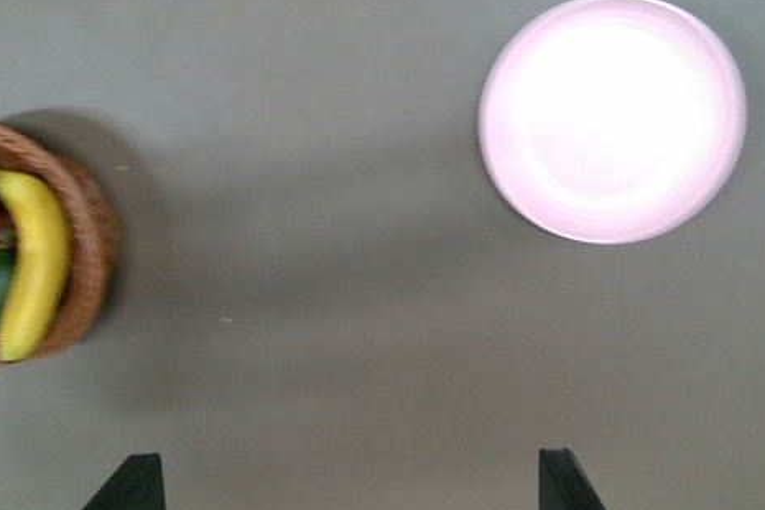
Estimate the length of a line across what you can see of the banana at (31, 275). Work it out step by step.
Real size ~ 16.9 cm
Edges: (10, 172), (44, 338)
Apparent size = sqrt((44 - 10)**2 + (338 - 172)**2) = 169 px
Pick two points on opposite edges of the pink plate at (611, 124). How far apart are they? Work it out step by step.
Real size ~ 20.2 cm
Edges: (479, 119), (744, 119)
Apparent size = 744 - 479 = 265 px
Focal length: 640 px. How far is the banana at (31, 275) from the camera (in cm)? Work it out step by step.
Distance from the camera = focal length * real size / apparent size = 640 * 16.9 / 169 = 64.0 cm
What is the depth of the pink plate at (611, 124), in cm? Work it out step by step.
Distance from the camera = focal length * real size / apparent size = 640 * 20.2 / 265 = 48.8 cm
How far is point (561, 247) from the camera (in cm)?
56.0
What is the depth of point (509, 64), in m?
0.516
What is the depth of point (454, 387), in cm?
61.9
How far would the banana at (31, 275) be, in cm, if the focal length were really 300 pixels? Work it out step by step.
Distance from the camera = focal length * real size / apparent size = 300 * 16.9 / 169 = 30.0 cm
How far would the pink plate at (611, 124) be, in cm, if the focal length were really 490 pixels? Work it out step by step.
Distance from the camera = focal length * real size / apparent size = 490 * 20.2 / 265 = 37.4 cm
